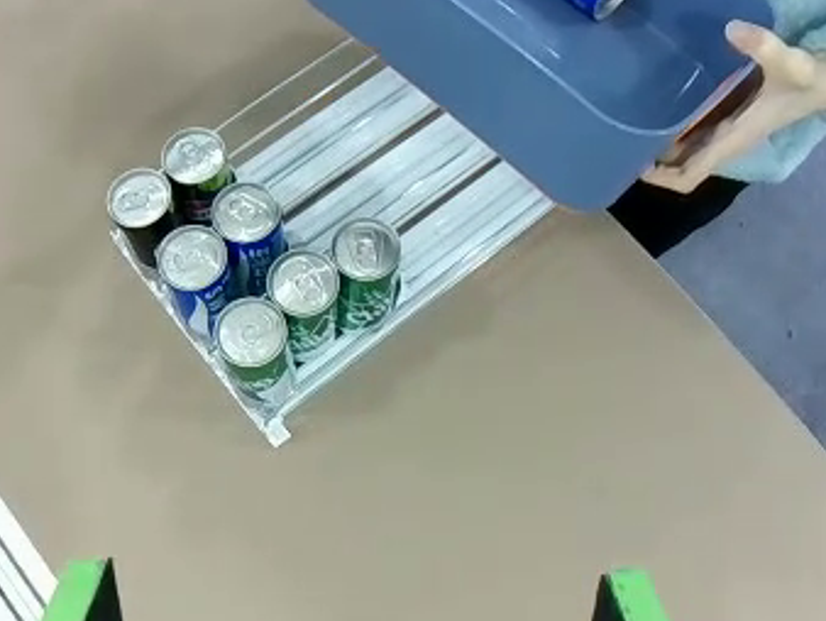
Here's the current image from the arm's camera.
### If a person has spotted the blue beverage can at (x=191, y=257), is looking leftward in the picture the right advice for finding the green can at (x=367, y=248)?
no

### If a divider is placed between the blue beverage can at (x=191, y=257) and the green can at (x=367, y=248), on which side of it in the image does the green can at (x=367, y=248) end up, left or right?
right

